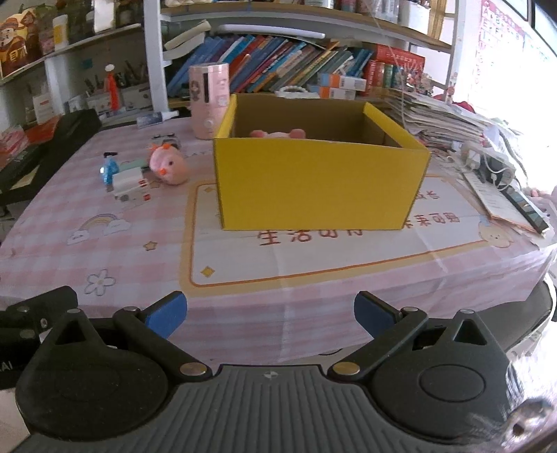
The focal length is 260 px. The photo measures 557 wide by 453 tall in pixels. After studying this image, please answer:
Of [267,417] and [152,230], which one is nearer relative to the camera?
[267,417]

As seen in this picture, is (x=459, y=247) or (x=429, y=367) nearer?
(x=429, y=367)

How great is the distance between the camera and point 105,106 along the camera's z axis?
0.71 meters

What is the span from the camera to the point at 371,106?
388 mm

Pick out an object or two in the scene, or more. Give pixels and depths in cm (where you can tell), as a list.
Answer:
- pink plush [279, 133]
- yellow box [320, 181]: 27.2 cm
- printed mat [313, 254]: 29.3 cm

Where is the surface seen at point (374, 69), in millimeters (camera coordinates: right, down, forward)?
(352, -545, 698)

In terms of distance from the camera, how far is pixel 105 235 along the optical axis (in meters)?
0.30

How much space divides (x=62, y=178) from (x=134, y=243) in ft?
1.10

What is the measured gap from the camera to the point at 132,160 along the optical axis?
18.26 inches

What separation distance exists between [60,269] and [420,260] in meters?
0.46

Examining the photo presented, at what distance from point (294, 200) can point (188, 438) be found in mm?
268

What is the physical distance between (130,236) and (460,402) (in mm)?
349

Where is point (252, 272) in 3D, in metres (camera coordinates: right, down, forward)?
(-0.018, 0.042, 0.272)

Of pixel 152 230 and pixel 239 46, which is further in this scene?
pixel 239 46

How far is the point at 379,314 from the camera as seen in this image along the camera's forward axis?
0.10 meters

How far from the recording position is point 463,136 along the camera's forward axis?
1.791ft

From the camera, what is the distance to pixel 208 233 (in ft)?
1.02

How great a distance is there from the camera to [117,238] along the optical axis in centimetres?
29.8
